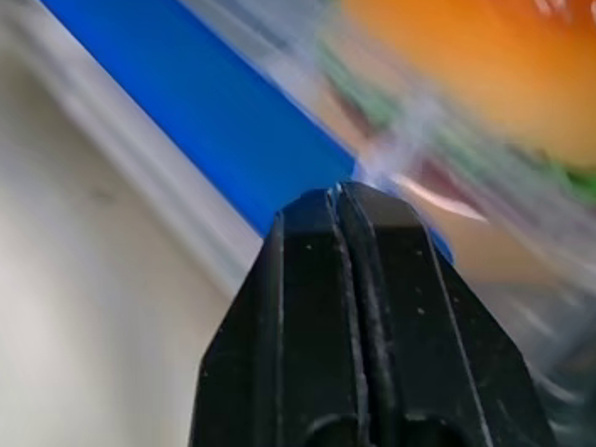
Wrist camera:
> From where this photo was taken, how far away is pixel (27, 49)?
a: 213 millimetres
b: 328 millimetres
a
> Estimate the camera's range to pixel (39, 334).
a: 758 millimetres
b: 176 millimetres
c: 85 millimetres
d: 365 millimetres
b
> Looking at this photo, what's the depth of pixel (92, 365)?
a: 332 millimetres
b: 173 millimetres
b
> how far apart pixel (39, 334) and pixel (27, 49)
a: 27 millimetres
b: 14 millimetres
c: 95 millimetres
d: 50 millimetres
c
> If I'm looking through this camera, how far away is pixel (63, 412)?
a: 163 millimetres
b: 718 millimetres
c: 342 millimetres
a
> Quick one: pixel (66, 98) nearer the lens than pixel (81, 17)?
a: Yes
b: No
b
